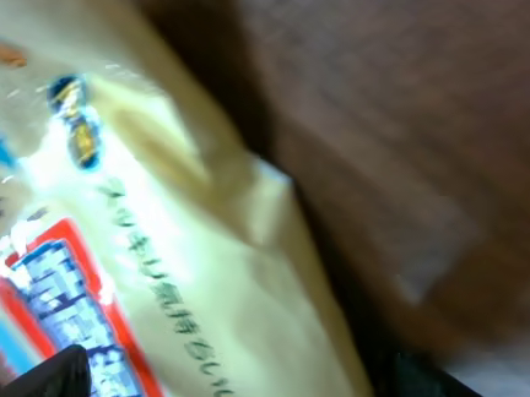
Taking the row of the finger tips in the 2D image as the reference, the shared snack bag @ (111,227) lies above it.
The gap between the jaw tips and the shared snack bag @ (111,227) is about 45 mm.
